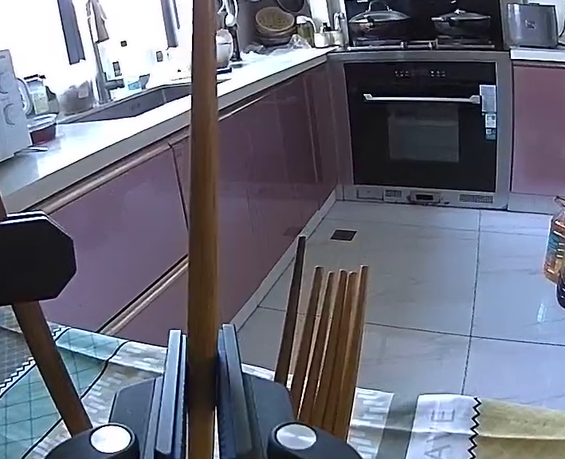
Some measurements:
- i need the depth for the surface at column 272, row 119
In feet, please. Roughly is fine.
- 6 feet
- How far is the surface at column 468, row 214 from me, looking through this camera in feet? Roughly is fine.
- 7 feet
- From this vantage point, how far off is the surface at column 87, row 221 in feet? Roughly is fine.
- 3 feet
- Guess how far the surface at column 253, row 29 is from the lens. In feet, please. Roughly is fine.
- 9 feet
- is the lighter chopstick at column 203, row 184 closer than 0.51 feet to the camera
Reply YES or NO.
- YES
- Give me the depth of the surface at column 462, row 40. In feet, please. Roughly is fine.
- 7 feet
